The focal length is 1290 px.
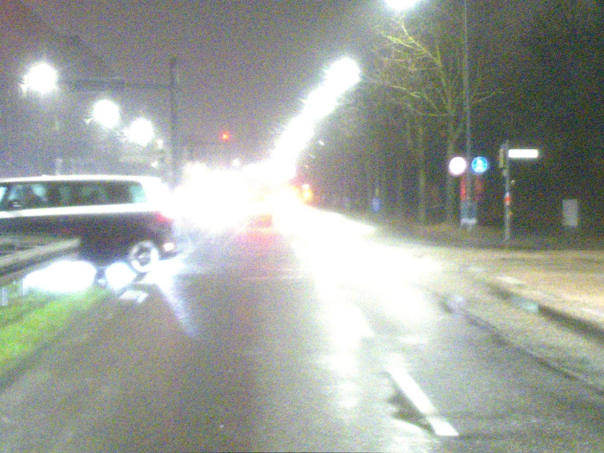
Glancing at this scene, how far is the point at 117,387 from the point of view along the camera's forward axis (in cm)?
1065

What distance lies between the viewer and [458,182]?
53.0 metres

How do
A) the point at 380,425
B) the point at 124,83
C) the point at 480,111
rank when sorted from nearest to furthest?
the point at 380,425
the point at 124,83
the point at 480,111

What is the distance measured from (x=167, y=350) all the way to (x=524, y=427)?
536 cm

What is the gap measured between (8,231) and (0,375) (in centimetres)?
1271

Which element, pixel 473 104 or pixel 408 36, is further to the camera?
pixel 408 36

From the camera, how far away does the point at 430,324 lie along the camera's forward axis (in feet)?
50.8

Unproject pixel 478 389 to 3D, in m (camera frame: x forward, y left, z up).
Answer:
(10.56, -1.43, -1.31)

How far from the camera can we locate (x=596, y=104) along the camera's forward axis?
75031 millimetres

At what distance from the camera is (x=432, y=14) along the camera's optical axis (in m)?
56.4

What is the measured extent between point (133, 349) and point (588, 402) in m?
4.93

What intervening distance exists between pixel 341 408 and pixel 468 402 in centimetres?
101

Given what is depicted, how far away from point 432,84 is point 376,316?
40976 millimetres

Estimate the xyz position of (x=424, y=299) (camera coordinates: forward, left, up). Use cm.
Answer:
(1881, -178, -106)

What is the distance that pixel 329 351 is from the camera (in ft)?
43.3

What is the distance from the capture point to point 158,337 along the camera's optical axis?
14.3 meters

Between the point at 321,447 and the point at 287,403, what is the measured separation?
6.12 ft

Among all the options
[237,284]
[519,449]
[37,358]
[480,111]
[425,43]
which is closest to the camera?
[519,449]

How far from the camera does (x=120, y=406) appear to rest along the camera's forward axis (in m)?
9.67

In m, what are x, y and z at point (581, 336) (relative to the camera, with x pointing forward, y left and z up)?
(14.61, -3.14, -1.23)

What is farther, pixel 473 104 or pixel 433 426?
pixel 473 104

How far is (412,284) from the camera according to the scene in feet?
73.6

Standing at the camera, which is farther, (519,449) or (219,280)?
(219,280)
